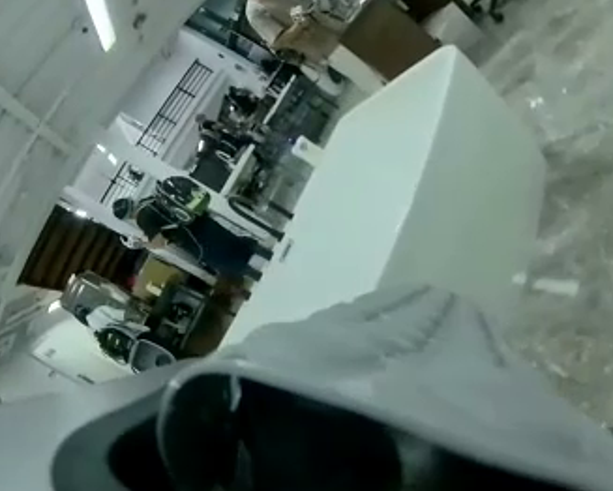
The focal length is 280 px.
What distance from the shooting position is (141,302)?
288.1 cm

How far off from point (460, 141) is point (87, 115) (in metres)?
3.754

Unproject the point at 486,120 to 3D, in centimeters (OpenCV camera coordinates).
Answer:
(53.2, -33.9, 73.0)

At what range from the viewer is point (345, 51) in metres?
1.672

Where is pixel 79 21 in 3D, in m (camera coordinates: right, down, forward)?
(-1.953, -2.040, 1.531)

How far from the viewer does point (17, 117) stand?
1376 millimetres

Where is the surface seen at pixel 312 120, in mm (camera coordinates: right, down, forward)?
(123, -1708, 3691)

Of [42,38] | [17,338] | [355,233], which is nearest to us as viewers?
[355,233]

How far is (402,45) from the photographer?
147.5 centimetres

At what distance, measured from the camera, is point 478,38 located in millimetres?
1544

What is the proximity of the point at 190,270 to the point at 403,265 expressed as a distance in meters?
3.222

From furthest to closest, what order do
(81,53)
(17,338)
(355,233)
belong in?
(17,338)
(81,53)
(355,233)

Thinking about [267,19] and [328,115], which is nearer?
[267,19]

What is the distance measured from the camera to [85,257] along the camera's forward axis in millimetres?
3250

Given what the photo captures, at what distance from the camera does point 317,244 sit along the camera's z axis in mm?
915

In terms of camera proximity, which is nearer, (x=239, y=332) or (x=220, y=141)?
(x=239, y=332)

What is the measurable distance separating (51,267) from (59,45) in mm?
2898

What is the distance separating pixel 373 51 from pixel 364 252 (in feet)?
5.125

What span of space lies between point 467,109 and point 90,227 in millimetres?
4244

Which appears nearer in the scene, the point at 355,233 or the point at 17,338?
the point at 355,233

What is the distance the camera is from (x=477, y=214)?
2.315 ft

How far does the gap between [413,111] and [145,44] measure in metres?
3.816

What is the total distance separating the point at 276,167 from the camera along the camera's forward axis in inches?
140.26
